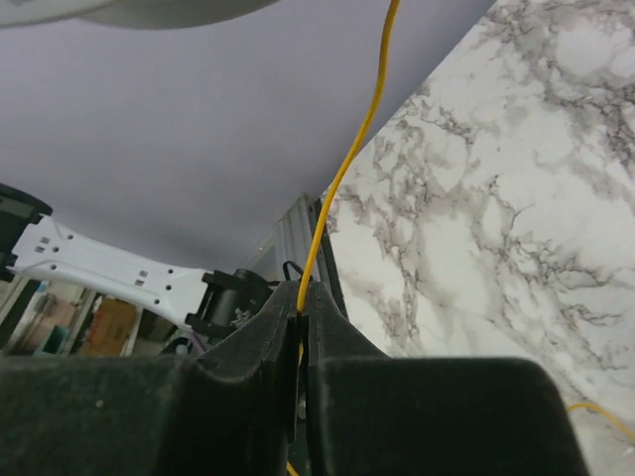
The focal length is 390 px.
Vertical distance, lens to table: 28 cm
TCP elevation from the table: 21 cm
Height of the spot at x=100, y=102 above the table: 35 cm
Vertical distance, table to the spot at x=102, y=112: 34 cm
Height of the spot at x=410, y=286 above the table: 0 cm
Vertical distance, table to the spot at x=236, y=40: 23 cm
